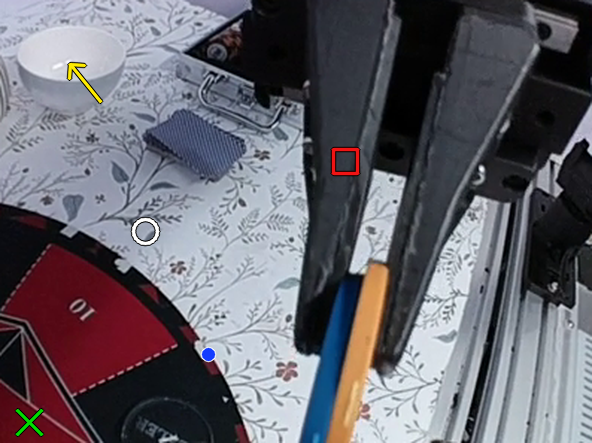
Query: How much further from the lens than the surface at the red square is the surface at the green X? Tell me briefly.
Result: 189 mm.
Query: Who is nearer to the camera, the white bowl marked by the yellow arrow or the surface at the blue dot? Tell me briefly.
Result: That would be the surface at the blue dot.
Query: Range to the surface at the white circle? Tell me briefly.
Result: Roughly 429 mm from the viewpoint.
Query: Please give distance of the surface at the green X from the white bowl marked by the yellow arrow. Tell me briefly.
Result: Roughly 388 mm.
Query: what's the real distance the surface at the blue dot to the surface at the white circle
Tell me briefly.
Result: Best guess: 128 mm.
